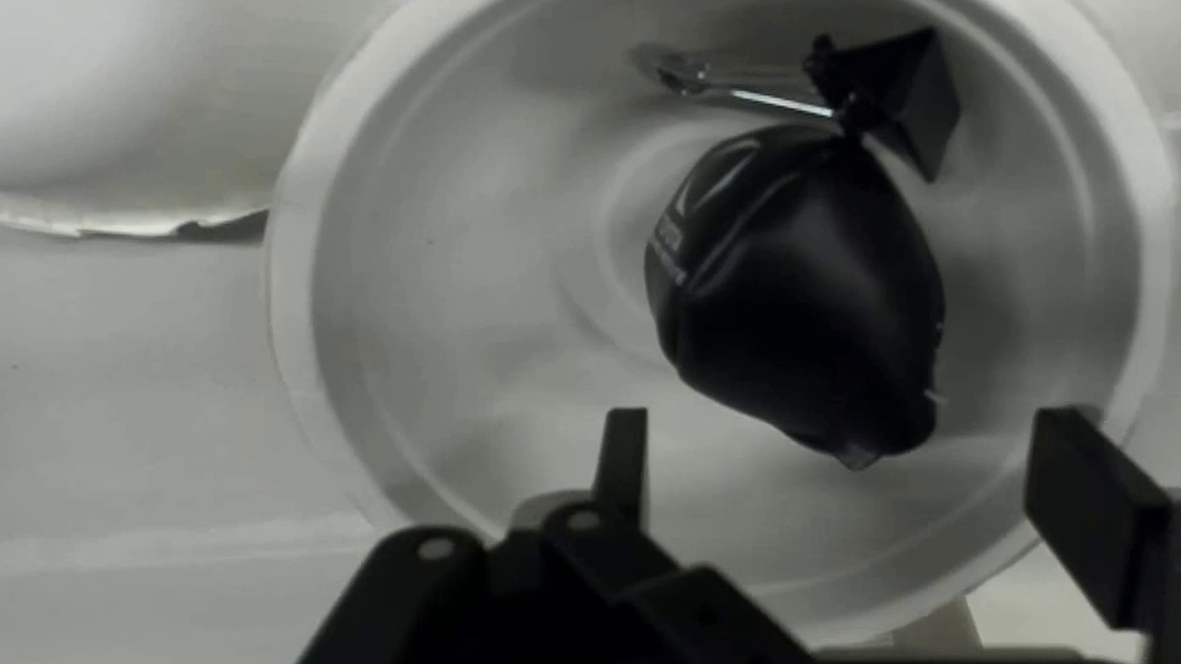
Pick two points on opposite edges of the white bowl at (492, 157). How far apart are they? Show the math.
True size ≈ 14.9 cm
Edge pixels: (306, 120), (1159, 352)
Size in the image = √((1159 - 306)² + (352 - 120)²) = 884 px
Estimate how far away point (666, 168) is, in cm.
18.5
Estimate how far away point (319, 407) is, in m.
0.16
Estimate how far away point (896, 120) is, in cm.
14.5
